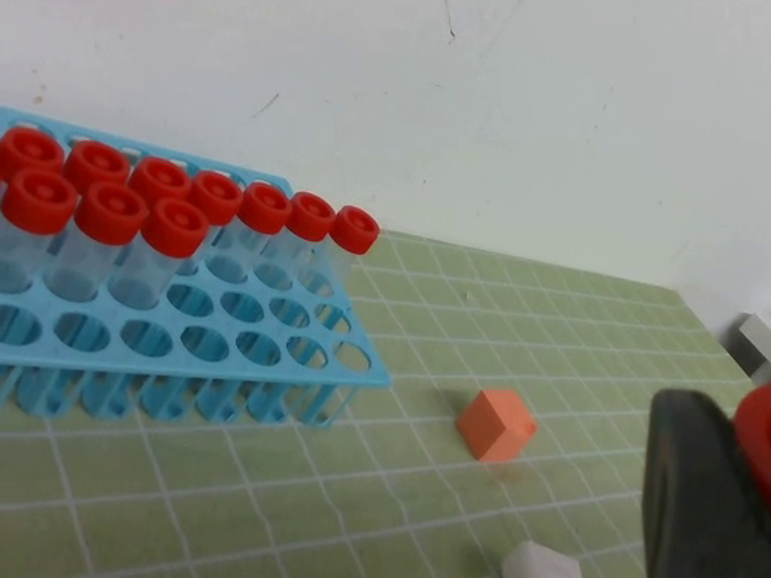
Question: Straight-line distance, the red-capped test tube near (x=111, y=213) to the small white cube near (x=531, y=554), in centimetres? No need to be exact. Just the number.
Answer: 32

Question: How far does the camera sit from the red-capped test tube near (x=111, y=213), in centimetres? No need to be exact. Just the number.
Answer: 45

